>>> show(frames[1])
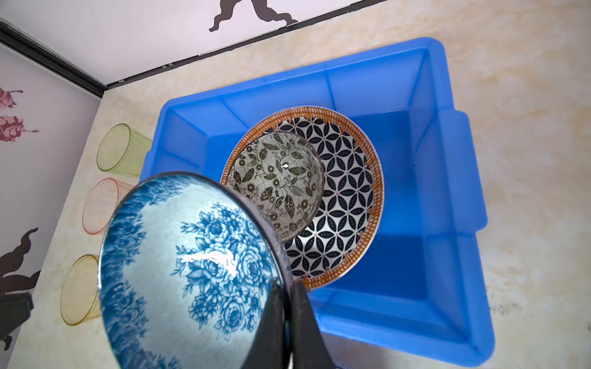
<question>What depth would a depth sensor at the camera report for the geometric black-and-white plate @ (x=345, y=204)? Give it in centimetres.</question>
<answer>24.0</answer>
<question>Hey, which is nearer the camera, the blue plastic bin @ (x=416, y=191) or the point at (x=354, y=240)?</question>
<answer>point at (x=354, y=240)</answer>
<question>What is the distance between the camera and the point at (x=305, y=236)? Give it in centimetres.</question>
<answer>24.9</answer>
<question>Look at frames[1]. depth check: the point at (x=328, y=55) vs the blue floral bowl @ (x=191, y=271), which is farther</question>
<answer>point at (x=328, y=55)</answer>
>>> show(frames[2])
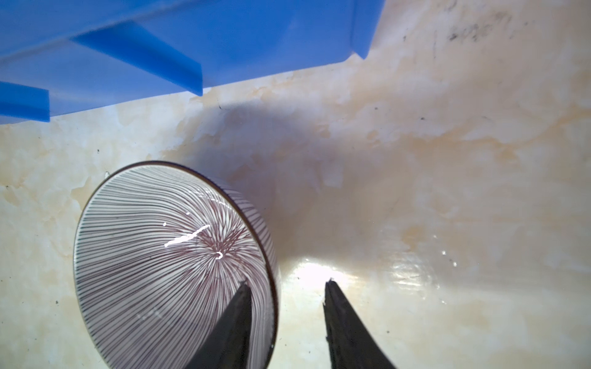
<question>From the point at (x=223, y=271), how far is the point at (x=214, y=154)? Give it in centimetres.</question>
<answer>7.5</answer>
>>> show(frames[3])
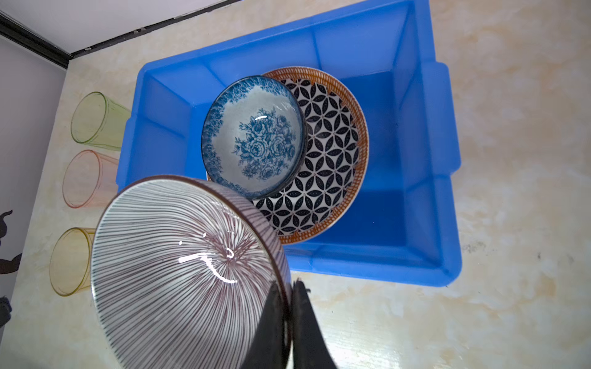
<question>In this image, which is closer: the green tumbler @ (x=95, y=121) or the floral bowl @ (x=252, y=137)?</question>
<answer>floral bowl</answer>
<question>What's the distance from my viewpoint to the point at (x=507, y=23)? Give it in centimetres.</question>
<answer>24.9</answer>
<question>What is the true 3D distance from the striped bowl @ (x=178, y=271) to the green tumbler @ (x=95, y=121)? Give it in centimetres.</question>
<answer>33.2</answer>
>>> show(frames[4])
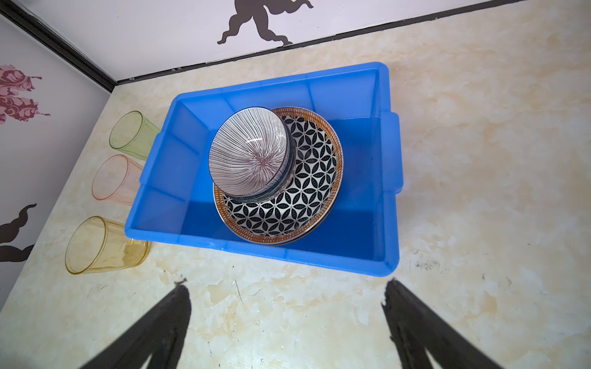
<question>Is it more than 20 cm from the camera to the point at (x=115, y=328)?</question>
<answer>Yep.</answer>
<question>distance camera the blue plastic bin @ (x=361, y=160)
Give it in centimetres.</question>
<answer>32.7</answer>
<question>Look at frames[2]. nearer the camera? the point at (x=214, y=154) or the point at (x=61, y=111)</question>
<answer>point at (x=214, y=154)</answer>
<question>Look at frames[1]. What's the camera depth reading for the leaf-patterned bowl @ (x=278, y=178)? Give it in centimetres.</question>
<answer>27.1</answer>
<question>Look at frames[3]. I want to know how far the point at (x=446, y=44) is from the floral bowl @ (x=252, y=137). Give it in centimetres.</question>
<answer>27.2</answer>
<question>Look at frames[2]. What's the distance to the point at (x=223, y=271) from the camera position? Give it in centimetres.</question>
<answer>13.8</answer>
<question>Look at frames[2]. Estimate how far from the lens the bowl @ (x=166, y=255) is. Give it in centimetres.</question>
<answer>13.4</answer>
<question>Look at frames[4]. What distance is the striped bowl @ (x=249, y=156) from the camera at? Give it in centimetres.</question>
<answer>30.6</answer>
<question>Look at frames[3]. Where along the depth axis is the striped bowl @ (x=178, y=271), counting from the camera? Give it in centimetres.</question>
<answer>13.9</answer>
